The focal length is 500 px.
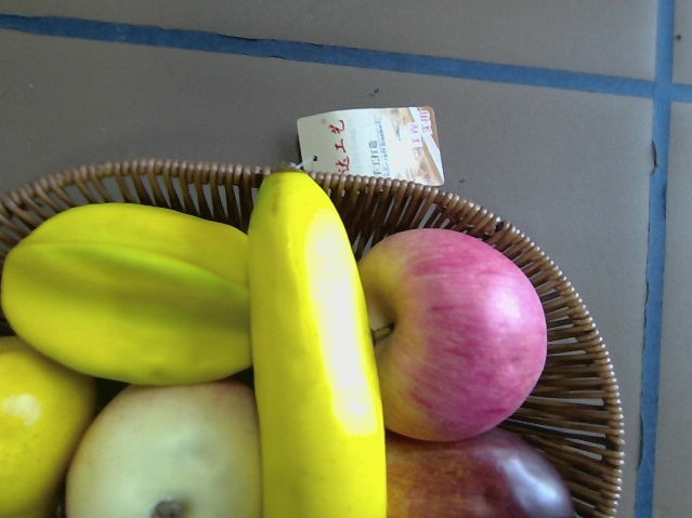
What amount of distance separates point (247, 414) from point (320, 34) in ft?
0.626

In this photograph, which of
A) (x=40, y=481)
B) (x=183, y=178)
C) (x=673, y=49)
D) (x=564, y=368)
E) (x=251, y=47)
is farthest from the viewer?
(x=673, y=49)

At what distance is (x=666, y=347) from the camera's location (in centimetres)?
27.0

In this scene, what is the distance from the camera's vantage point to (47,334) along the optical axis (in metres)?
0.174

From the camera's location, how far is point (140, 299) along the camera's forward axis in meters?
0.176

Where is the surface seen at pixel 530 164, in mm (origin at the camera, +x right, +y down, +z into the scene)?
(98, -50, 266)

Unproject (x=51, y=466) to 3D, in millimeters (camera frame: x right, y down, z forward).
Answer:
(-102, 72, 173)

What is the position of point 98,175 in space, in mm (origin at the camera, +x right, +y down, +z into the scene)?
(-101, -34, 204)

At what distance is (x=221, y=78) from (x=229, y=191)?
0.253 ft

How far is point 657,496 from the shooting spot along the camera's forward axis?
0.873 feet

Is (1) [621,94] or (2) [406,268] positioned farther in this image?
(1) [621,94]

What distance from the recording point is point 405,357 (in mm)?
173

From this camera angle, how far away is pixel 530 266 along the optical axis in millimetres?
220

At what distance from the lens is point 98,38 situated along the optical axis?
0.816ft

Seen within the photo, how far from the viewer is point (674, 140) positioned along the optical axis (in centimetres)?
27.4

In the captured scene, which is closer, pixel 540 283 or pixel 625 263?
pixel 540 283

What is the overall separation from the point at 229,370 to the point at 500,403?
9.9 cm

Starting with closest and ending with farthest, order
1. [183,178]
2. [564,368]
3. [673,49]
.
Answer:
[183,178]
[564,368]
[673,49]

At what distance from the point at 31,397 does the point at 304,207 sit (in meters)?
0.113

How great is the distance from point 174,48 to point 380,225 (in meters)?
0.139

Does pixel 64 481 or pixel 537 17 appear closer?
pixel 64 481

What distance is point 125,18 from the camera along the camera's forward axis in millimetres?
250

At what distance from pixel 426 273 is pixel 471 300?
18 millimetres
